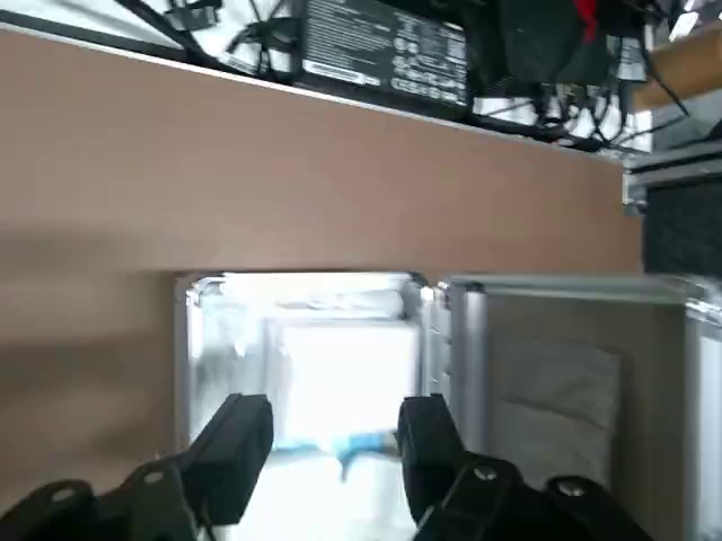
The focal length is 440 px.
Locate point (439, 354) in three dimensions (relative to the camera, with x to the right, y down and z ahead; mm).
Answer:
(53, 56, 310)

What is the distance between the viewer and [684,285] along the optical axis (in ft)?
0.61

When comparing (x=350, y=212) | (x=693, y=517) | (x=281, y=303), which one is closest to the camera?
(x=693, y=517)

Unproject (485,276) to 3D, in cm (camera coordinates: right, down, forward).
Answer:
(7.6, 0.1, 27.5)

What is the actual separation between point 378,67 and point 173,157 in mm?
203

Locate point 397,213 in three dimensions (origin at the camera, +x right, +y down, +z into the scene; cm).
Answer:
(3.3, -6.2, 44.0)

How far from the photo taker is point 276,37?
0.38 meters

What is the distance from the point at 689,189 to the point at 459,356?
1.833ft

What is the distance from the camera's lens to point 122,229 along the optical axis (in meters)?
0.32

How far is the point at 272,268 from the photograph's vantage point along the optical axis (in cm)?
37.8

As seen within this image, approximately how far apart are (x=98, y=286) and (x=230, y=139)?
0.15 m

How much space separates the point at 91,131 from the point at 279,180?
142mm

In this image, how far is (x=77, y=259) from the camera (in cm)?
30.9

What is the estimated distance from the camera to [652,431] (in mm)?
217

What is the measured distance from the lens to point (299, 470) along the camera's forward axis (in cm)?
28.0

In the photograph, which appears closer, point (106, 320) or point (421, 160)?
point (106, 320)

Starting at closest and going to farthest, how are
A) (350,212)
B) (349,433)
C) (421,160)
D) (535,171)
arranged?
(349,433) < (350,212) < (421,160) < (535,171)

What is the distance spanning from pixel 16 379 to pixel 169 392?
0.320 ft

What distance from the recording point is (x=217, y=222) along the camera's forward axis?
356 millimetres

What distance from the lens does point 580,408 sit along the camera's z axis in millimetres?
248

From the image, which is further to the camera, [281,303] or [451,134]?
[451,134]

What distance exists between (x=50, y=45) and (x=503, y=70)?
0.41 m
